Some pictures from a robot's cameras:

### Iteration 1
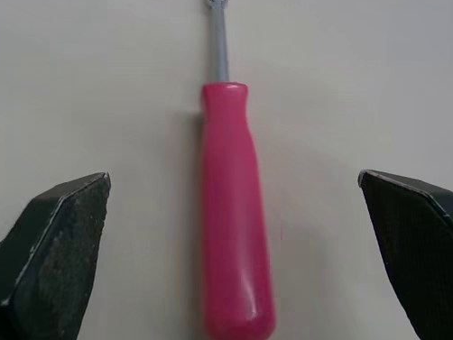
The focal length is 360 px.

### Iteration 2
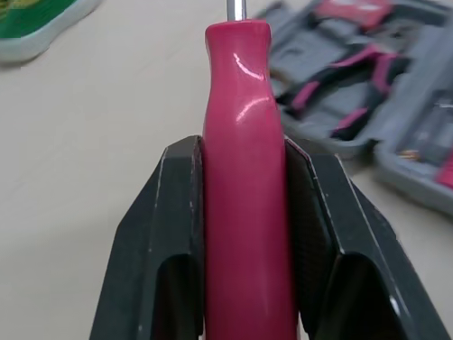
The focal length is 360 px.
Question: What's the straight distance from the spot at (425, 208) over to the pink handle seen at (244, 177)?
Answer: That's roughly 16.9 cm.

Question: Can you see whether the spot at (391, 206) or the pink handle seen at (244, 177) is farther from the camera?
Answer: The spot at (391, 206), I'd say.

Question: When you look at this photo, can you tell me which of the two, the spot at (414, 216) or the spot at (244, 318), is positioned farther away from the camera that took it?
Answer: The spot at (414, 216) sits farther back.

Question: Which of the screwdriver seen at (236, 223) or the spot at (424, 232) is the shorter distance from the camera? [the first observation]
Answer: The spot at (424, 232), I think.

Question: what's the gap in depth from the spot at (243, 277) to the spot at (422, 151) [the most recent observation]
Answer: My estimate is 14.7 cm.

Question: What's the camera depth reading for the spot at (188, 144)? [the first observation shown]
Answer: I'd say 12.5 cm.

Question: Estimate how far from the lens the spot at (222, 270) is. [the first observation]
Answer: About 9.6 cm.

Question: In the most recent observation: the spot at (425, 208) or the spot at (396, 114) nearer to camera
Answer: The spot at (425, 208).

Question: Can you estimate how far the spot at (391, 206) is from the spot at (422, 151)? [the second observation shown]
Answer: It comes to 4.1 cm.

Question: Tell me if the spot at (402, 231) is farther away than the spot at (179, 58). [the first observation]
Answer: no

